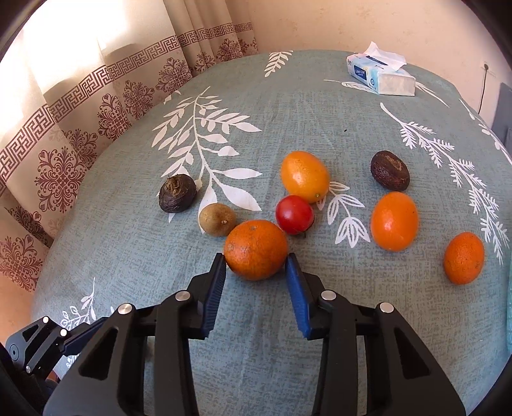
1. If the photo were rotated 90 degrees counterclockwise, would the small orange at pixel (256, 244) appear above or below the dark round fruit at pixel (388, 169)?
Below
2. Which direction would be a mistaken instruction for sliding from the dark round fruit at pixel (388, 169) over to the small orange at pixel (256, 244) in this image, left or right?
Right
